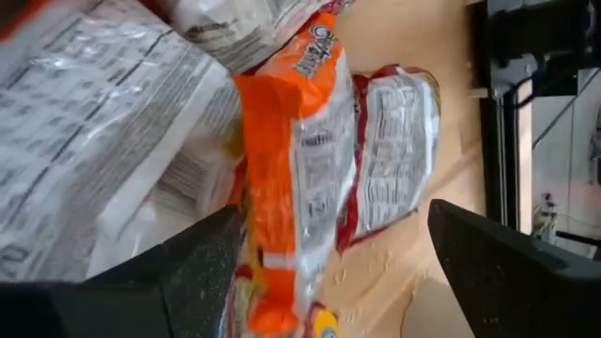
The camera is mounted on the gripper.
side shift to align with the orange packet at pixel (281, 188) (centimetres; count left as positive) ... +2
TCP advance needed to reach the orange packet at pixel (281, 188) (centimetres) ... 2
